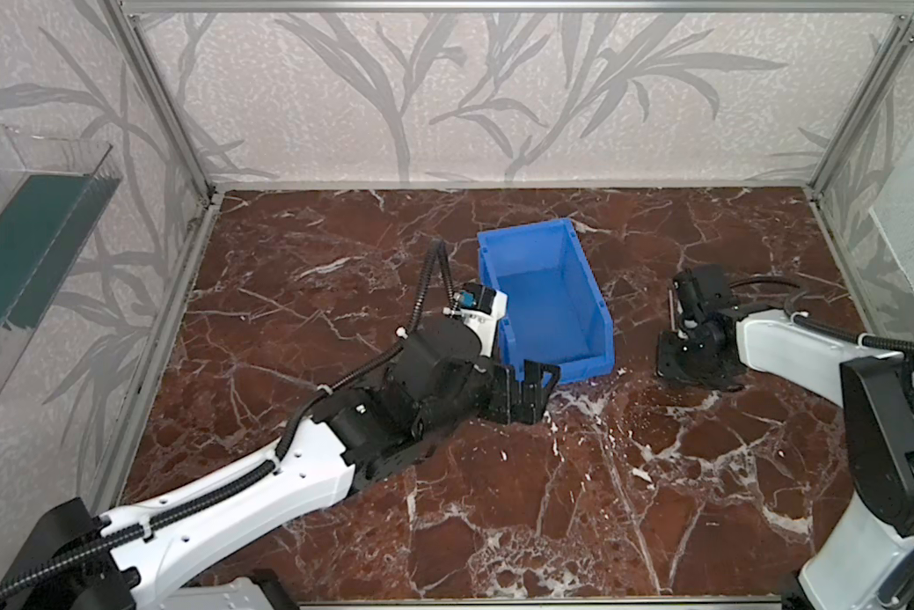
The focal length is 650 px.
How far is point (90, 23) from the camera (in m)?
0.931
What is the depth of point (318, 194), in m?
1.236
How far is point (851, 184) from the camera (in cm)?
119.3
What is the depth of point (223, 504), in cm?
47.2
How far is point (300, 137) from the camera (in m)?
1.189
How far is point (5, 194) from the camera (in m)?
0.773
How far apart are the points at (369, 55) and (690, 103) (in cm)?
56.1
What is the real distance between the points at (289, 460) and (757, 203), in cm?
99.8
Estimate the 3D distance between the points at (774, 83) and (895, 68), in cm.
17.7
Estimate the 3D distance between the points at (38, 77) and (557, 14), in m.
0.726
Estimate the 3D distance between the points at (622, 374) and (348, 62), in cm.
66.9
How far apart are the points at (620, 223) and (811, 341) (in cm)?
60.3
